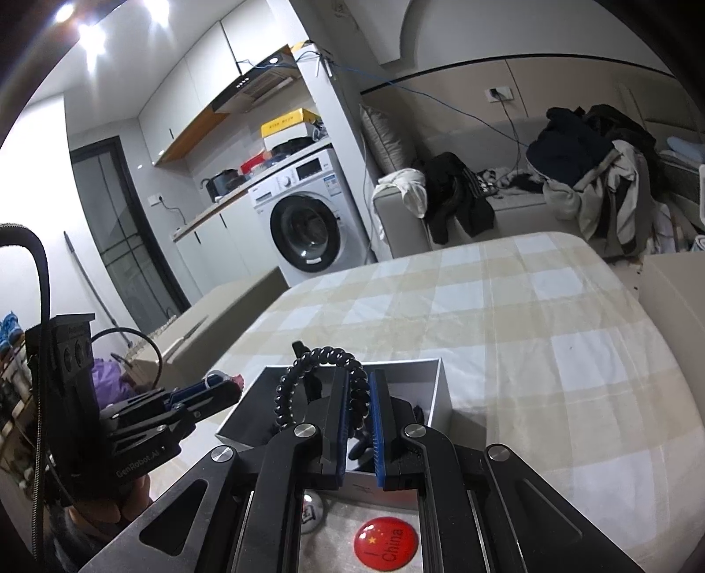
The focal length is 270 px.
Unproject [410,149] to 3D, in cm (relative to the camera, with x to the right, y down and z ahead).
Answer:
(28.3, -88.0, 132.7)

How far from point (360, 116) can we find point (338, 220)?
599 millimetres

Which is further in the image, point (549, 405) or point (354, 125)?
point (354, 125)

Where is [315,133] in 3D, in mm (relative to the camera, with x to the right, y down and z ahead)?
(-255, -974, 1297)

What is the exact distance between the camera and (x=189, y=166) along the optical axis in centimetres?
210.4

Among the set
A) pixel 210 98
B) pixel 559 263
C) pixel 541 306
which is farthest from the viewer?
pixel 210 98

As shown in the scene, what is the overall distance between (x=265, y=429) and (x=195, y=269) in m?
2.401

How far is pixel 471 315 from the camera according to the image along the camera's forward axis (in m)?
0.323

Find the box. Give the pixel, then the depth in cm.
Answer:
(437, 388), 17.0 cm

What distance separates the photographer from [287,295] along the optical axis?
646 mm

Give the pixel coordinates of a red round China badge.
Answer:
(386, 545)

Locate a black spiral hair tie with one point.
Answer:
[309,375]

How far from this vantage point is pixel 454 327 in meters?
0.317

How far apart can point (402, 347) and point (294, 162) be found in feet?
4.529

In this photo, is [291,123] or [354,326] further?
[291,123]

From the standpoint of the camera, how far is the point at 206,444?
0.911 feet

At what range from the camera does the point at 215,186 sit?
1.668 meters

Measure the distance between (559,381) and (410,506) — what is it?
164 mm

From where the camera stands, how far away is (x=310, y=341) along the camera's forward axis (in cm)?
41.4

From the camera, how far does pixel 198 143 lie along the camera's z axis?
6.363ft
